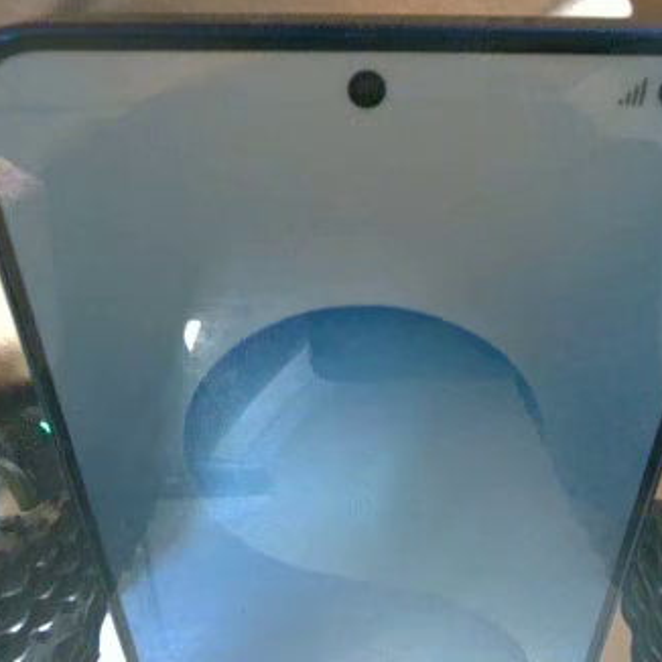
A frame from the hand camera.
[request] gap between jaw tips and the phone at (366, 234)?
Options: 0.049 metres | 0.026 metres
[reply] 0.049 metres
